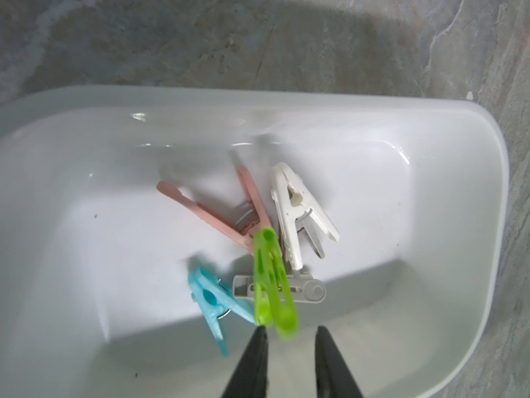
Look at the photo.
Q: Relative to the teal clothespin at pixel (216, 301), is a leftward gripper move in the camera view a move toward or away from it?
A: toward
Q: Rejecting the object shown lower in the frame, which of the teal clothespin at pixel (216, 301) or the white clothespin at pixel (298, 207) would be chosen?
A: the white clothespin
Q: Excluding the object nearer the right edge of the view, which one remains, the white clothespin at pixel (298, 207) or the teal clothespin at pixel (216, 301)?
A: the teal clothespin
